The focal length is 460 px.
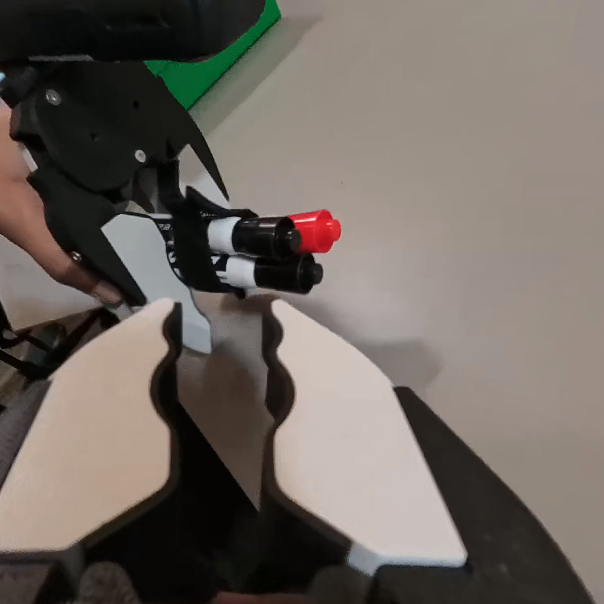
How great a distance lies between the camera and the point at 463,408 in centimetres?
18.6

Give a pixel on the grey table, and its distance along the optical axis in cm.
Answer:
(535, 198), 22.9 cm

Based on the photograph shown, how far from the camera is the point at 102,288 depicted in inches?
8.43

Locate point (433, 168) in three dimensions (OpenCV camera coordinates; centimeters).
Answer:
(6.7, -7.2, 27.2)

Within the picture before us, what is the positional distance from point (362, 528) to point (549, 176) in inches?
8.33

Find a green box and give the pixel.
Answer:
[210, 69]

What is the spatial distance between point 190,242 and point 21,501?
157 mm

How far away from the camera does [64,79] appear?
0.17m

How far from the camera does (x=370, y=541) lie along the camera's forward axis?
0.07 meters

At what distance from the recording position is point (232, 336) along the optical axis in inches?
10.51

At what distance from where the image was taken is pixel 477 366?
19.3 cm

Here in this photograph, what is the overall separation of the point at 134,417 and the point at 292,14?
1.775 feet

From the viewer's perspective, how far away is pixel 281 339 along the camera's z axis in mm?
111

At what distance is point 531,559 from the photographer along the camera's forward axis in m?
0.07

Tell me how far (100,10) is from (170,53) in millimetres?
25

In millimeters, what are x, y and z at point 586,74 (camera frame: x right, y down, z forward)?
(133, -110, 260)
